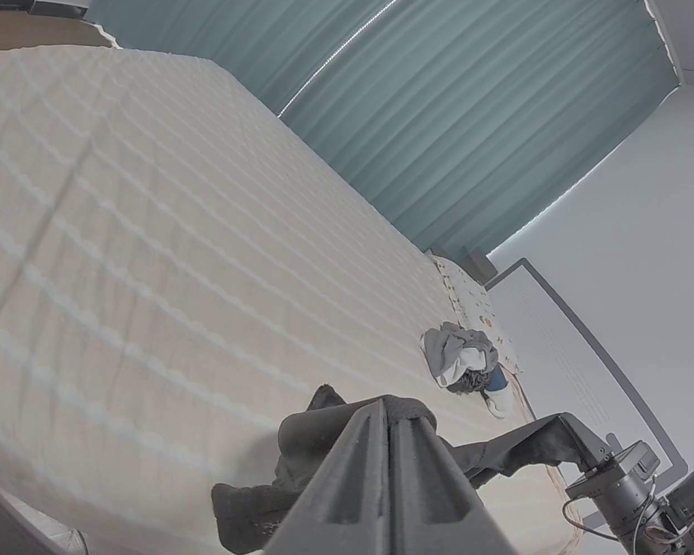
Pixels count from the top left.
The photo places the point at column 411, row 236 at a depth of 1979 millimetres.
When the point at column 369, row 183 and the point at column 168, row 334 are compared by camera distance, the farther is the point at column 369, row 183.
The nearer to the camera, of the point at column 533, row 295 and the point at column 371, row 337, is the point at column 371, row 337.
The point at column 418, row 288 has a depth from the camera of 1139 millimetres.
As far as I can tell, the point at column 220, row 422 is 297 millimetres from the camera.
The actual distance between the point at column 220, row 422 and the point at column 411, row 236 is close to 1837 millimetres.
